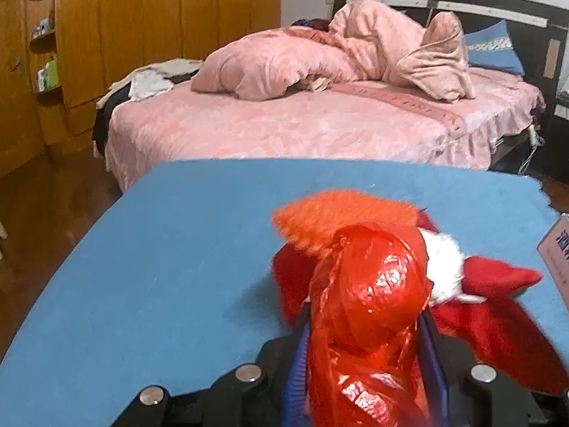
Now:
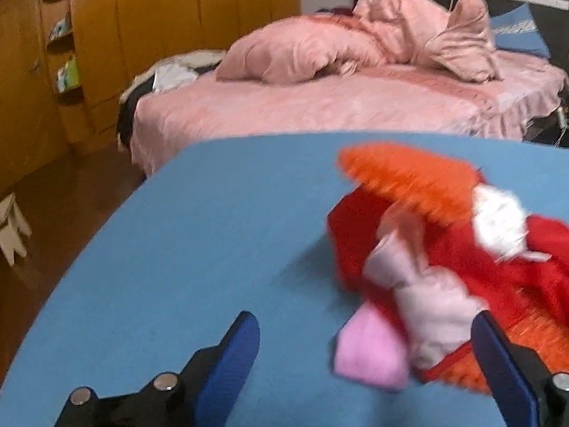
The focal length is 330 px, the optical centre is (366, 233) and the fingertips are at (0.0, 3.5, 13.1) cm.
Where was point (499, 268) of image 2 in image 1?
[433, 309]
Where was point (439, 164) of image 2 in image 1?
[381, 210]
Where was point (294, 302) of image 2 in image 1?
[243, 336]
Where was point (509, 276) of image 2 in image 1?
[442, 317]
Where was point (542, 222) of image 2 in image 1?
[481, 263]
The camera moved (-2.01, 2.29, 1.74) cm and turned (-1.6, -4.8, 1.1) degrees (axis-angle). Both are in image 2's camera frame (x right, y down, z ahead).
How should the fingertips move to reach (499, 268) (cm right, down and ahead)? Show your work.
Match in image 1: (433, 309)
Lens distortion: too large to triangulate
Estimated depth ≈ 18.5 cm
Right of the camera ≈ 8.0 cm
Down from the camera ≈ 2.1 cm
From the fingertips = (right, down, depth) - fingertips = (8.0, 2.1, 18.5) - (0.0, 3.5, 13.1) = (8.0, -1.4, 5.4) cm
Between the fingers? no
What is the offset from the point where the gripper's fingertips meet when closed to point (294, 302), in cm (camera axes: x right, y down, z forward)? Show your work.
Match in image 1: (243, 336)
Lens distortion: too large to triangulate
Estimated depth ≈ 21.2 cm
Right of the camera ≈ -4.8 cm
Down from the camera ≈ 4.6 cm
From the fingertips = (right, down, depth) - fingertips = (-4.8, 4.6, 21.2) - (0.0, 3.5, 13.1) = (-4.8, 1.1, 8.1) cm
Between the fingers? no
